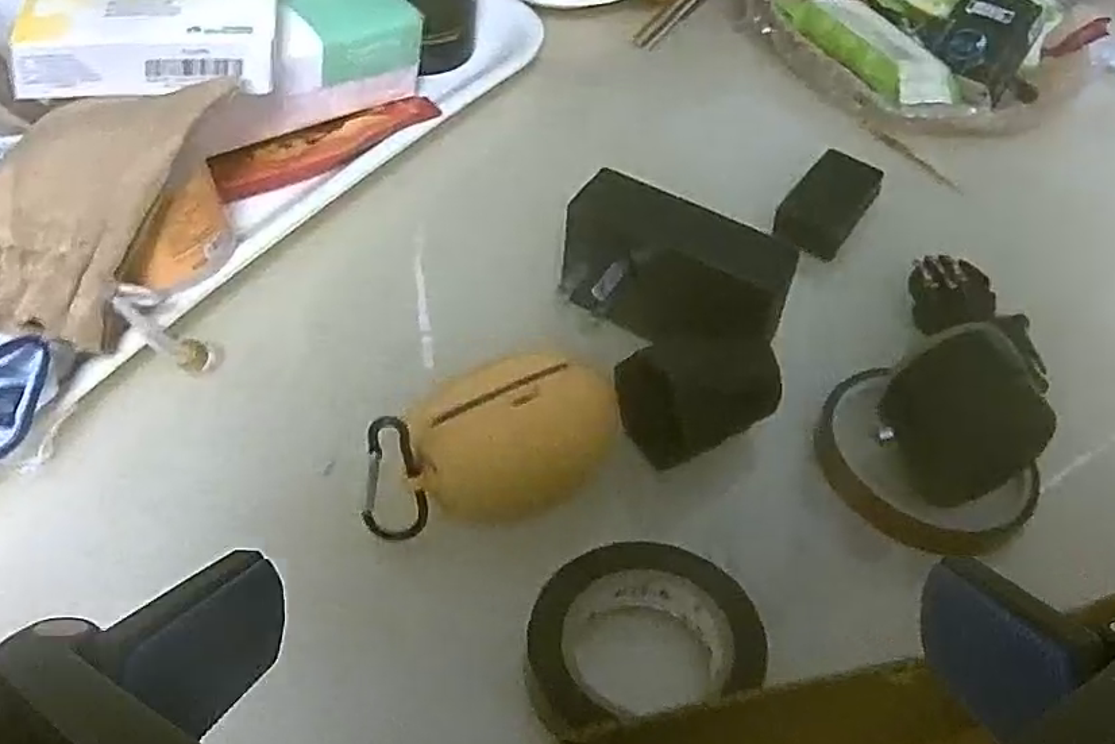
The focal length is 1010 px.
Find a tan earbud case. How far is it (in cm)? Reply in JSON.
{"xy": [516, 436], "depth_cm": 31.7}
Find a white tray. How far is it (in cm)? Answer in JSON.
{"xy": [466, 96], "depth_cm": 47.7}
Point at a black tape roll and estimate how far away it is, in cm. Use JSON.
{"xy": [648, 632], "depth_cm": 30.5}
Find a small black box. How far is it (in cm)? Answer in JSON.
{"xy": [830, 204], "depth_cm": 46.2}
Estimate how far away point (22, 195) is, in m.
0.316
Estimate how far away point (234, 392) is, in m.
0.362
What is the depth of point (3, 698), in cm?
7.9
